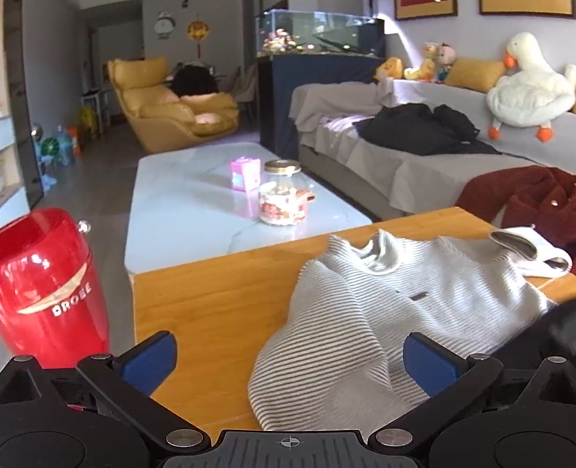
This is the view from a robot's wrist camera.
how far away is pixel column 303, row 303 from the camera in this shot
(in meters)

0.3m.

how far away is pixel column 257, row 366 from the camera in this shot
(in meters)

0.3m.

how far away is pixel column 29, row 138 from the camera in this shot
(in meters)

2.3m.

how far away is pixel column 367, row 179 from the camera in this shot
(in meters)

1.7m.

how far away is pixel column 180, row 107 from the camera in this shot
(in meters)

2.2m.

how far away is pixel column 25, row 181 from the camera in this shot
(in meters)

2.2m.

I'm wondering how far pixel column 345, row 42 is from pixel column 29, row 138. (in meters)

2.7m.

